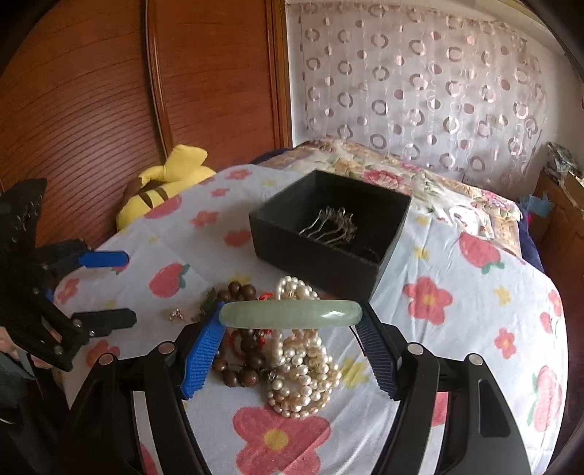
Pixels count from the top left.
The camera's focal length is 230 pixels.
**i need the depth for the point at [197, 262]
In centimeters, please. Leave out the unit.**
24.3

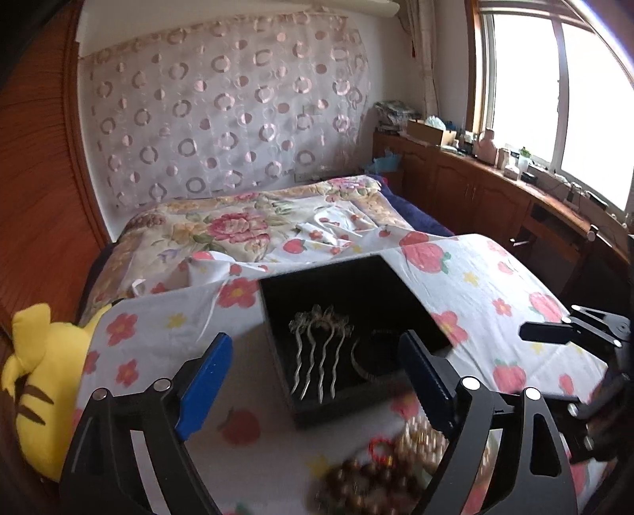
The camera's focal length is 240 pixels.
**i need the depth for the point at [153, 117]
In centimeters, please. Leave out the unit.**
123.8

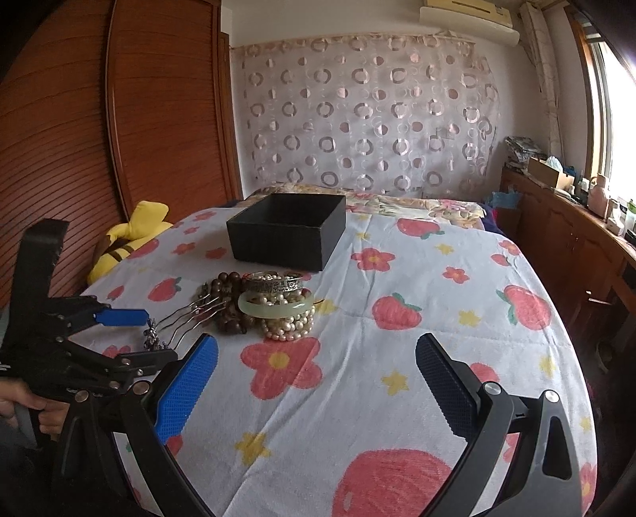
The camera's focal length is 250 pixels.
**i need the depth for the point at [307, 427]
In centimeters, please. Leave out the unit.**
13.8

